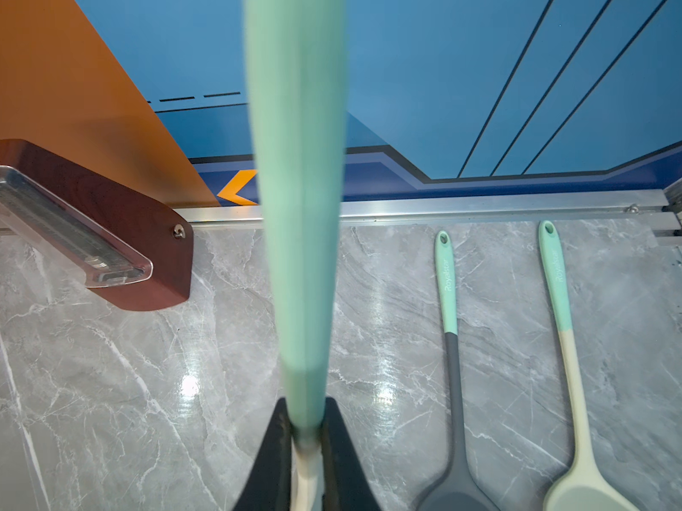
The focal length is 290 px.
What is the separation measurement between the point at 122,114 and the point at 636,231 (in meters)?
0.56

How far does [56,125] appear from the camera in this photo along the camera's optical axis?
26.4 cm

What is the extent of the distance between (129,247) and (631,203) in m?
0.56

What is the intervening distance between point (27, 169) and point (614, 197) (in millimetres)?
587

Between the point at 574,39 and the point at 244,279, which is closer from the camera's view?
the point at 574,39

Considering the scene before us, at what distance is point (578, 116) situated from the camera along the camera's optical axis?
11.63 inches

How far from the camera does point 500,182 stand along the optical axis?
0.38m

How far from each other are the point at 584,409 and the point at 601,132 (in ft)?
0.81

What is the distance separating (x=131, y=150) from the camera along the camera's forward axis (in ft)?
0.99

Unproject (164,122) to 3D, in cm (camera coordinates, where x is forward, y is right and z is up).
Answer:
(26.9, -18.0, 12.6)

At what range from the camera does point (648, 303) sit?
32.9 cm

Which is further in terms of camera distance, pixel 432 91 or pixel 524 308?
pixel 524 308

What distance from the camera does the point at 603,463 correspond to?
0.28 meters

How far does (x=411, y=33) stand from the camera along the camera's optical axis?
0.21 metres

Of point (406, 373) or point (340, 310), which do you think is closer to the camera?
point (406, 373)

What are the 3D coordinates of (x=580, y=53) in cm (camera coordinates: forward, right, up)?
(23.9, 18.0, 14.4)

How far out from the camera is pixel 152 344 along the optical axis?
0.32m

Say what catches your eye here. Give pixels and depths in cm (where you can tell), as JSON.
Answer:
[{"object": "grey utensil", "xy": [455, 375], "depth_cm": 29.6}, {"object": "spatula", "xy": [295, 222]}, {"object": "cream utensil", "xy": [570, 375], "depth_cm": 29.4}]
